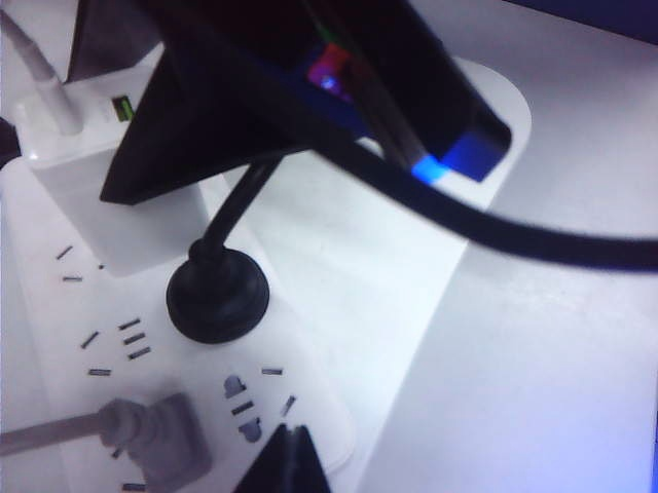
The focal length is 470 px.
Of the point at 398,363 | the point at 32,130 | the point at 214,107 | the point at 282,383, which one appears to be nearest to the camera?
the point at 214,107

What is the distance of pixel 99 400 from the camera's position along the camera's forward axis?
0.540ft

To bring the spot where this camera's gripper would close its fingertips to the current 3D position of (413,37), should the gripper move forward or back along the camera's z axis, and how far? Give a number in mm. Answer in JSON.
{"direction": "back", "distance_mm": 19}

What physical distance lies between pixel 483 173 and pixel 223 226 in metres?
0.086

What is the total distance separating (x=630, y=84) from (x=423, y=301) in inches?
12.69

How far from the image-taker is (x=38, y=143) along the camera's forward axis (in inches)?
5.36

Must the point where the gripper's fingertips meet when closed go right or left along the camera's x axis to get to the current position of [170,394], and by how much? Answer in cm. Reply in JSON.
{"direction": "left", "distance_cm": 5.0}

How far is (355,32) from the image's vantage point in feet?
0.265

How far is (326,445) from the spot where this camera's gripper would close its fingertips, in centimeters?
7.4

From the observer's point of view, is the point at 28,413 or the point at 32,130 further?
the point at 28,413

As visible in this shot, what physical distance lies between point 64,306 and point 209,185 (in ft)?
0.251

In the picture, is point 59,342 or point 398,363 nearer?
point 59,342

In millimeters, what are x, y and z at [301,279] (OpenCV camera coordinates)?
(-17, 15, 223)

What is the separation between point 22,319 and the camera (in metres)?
0.210

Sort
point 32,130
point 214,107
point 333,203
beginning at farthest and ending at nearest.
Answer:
point 333,203 > point 32,130 > point 214,107

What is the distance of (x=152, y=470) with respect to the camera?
0.148m

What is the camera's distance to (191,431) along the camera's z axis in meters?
0.156

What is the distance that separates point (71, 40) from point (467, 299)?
30.4 centimetres

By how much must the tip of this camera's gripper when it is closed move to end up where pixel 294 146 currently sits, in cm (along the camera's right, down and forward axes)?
(-0.2, -6.4, 2.4)

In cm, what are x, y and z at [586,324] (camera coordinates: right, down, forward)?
(14.7, 4.5, 27.8)

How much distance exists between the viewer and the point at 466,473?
228 millimetres

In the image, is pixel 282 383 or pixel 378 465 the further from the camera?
pixel 378 465

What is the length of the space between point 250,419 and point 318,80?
4.85 inches

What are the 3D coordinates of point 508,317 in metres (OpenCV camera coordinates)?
(0.100, 0.041, 0.275)

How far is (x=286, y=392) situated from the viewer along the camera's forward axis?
0.169m

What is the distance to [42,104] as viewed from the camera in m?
0.143
